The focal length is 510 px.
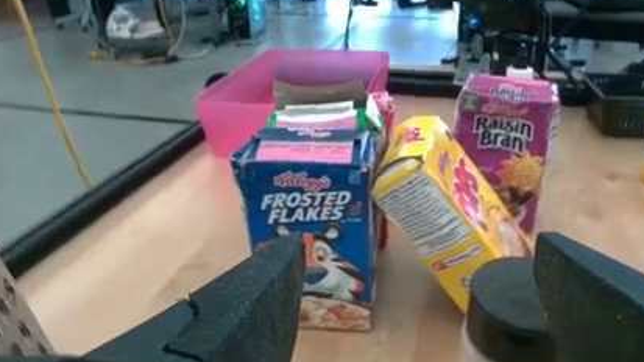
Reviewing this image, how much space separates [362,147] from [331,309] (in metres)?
0.107

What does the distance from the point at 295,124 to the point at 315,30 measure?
4.653 metres

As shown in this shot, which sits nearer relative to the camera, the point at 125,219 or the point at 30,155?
the point at 125,219

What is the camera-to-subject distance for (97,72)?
4.260m

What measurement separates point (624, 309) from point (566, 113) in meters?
0.656

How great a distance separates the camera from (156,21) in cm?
474.8

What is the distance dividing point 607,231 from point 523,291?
27.5cm

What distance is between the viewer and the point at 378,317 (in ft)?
1.108

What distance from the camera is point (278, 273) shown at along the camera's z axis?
8.7 cm

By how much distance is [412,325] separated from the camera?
1.080 feet

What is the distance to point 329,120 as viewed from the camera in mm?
317

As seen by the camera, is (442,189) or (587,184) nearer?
(442,189)

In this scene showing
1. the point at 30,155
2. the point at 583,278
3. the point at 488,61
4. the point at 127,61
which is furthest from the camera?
the point at 127,61

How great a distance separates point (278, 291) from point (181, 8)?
5.100 meters

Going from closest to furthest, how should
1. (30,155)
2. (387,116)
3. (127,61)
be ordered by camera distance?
(387,116) → (30,155) → (127,61)

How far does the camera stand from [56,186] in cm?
246.1

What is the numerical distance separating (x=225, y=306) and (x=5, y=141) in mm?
3444

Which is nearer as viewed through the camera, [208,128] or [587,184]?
[587,184]

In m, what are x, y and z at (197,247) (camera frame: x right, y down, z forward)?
(-0.101, 0.054, 0.425)

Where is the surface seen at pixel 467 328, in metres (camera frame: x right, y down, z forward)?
(0.056, 0.056, 0.191)

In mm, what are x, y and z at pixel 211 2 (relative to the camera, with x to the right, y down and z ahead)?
(-1072, -1749, 4986)

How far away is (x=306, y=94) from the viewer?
0.333m

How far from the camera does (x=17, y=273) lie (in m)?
0.401
